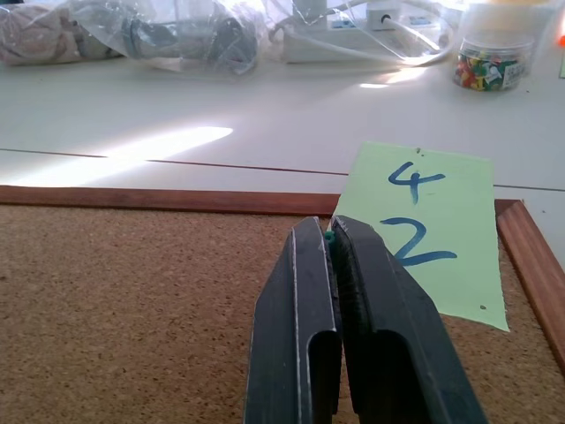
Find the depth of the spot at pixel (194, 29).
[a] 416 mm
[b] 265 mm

a

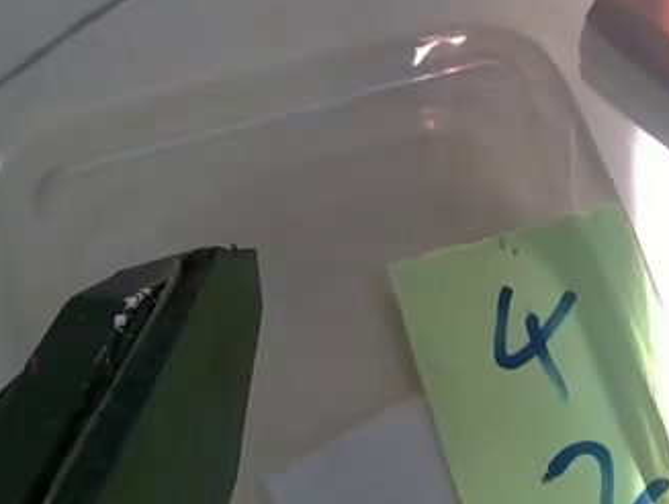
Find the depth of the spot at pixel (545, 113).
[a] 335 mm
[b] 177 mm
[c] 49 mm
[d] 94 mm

b

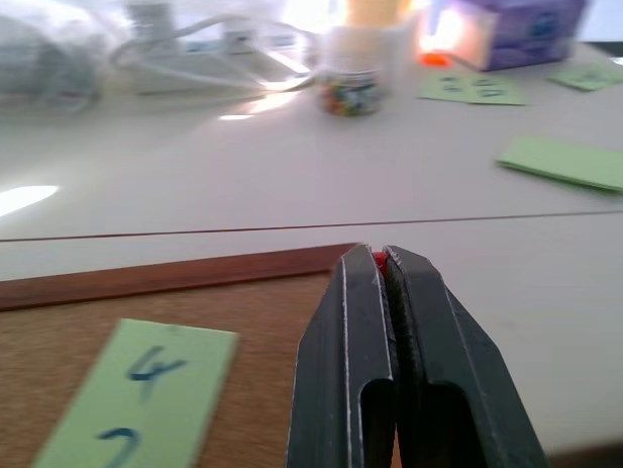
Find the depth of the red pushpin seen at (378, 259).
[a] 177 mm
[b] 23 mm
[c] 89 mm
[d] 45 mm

c

